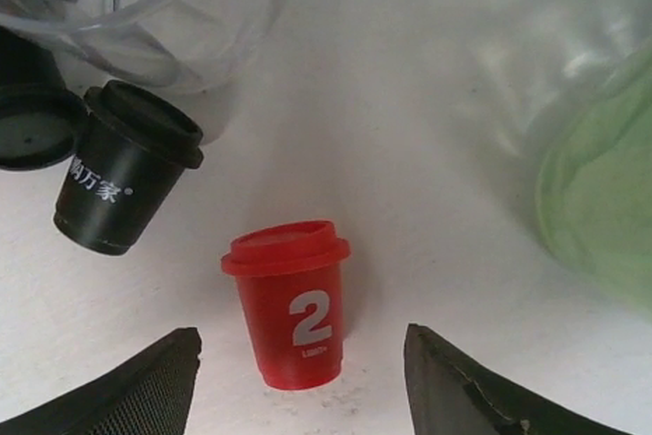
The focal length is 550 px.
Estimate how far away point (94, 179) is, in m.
0.150
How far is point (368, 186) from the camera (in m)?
0.173
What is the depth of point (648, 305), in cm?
10.9
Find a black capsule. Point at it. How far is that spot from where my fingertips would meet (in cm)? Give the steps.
Where the fingertips would meet: at (281, 344), depth ≈ 14.9 cm
Black capsule: at (123, 169), depth ≈ 14.9 cm
Ahead = object depth − fingertip depth = 14.9 − 14.9 = 0.0 cm
Right of the fingertips ≈ -4.3 cm
Down from the fingertips ≈ -4.7 cm
Straight-line distance = √(ahead² + right² + down²) = √(0.0² + (-4.3)² + (-4.7)²) = 6.4 cm
